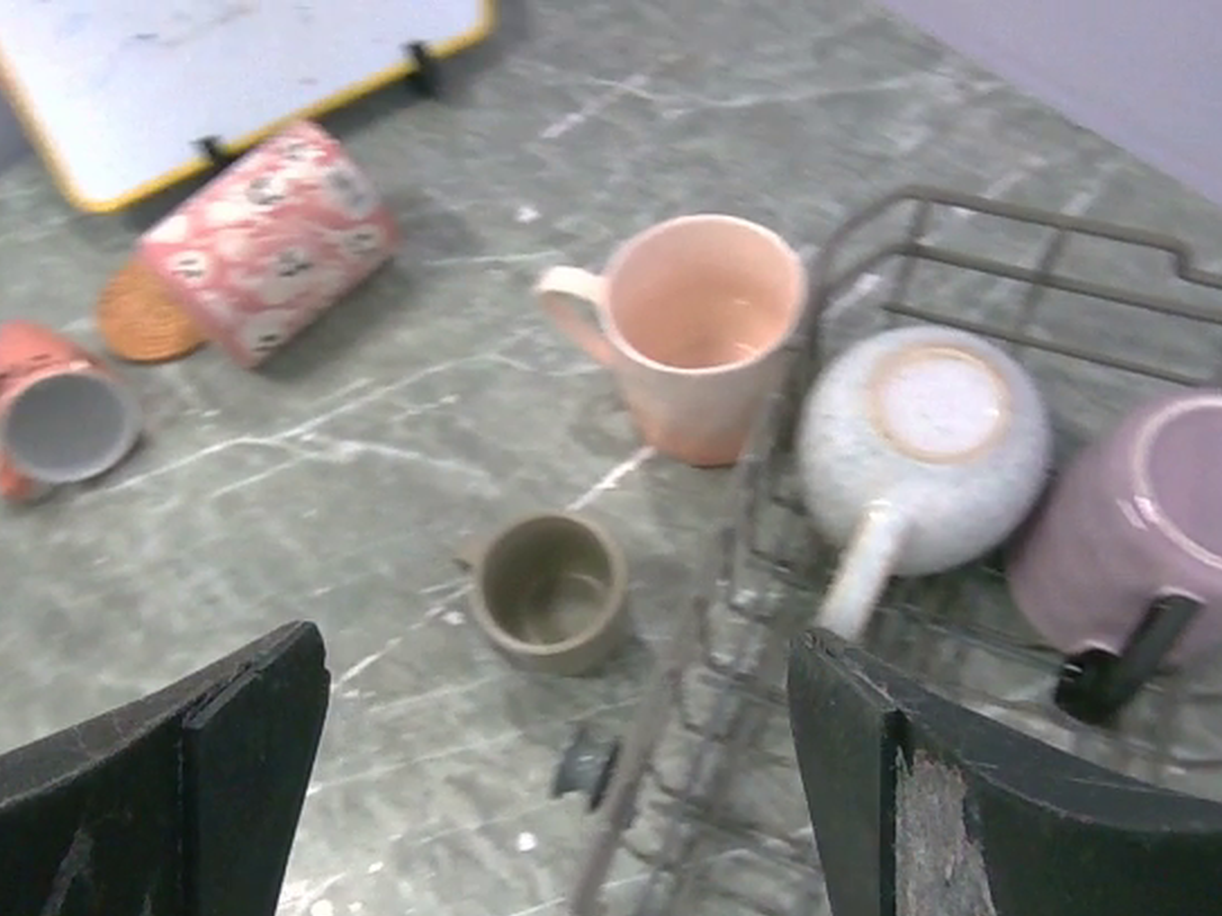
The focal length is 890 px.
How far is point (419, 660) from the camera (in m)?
0.427
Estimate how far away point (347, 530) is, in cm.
46.4
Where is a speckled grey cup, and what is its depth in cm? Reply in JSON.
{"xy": [926, 426], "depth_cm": 32.7}
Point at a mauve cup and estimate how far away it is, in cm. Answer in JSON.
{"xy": [1155, 552], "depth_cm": 29.9}
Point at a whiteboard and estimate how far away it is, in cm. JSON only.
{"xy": [115, 84], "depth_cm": 55.4}
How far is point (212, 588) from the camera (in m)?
0.463
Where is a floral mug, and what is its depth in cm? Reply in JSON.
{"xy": [286, 230], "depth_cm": 46.2}
